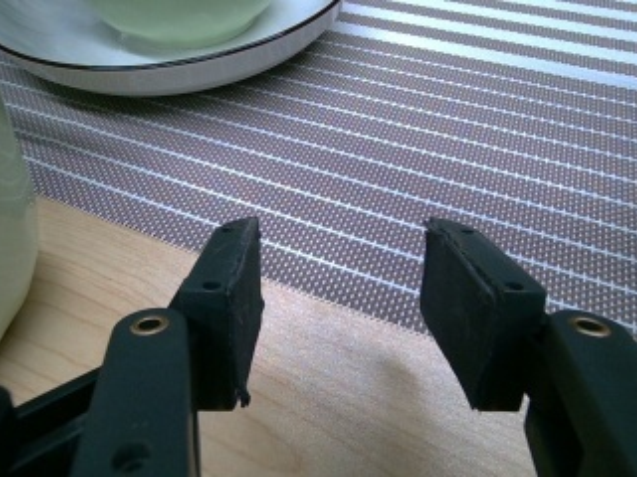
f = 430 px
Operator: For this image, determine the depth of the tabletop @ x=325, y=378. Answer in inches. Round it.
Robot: 5
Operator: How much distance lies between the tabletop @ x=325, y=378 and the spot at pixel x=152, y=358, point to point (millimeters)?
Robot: 67
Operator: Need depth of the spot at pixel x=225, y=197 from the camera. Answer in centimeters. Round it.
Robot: 16
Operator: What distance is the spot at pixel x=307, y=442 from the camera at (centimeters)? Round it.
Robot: 11
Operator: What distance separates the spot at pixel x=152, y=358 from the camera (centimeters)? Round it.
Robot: 6
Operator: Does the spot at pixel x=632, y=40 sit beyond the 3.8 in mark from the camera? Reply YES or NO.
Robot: YES
